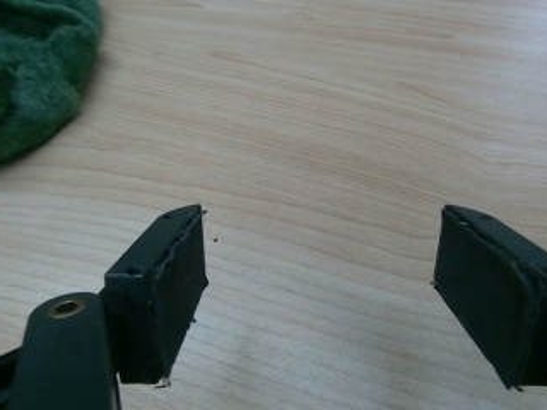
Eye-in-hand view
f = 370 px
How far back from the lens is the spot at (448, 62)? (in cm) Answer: ~21.4 centimeters
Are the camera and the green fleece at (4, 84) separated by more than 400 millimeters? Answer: No
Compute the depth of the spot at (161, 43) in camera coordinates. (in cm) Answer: ~24.6 centimeters
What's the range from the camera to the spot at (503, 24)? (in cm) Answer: ~23.3 centimeters
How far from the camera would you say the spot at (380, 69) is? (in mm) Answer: ~214 millimeters
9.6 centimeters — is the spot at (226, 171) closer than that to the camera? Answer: No
